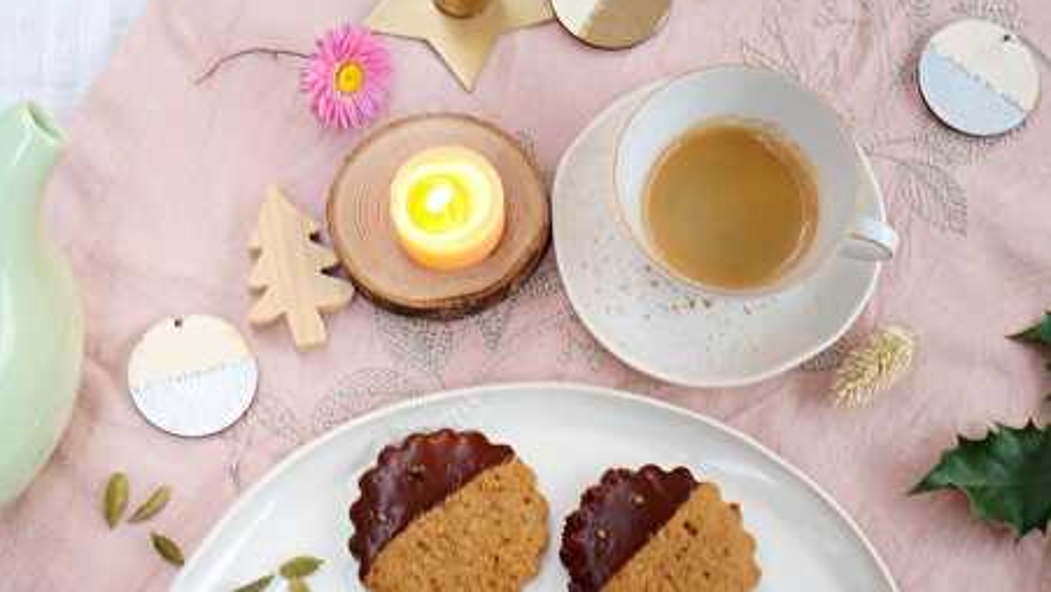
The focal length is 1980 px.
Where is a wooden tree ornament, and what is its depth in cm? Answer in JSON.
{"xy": [292, 273], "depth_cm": 84.6}
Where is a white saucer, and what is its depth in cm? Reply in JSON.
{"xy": [672, 308], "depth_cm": 83.3}
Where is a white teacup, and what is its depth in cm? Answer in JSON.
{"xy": [784, 120], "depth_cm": 80.7}
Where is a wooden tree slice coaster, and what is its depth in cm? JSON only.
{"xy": [381, 238], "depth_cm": 83.9}
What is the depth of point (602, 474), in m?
0.829
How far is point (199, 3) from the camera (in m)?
0.870
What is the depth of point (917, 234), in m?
0.850
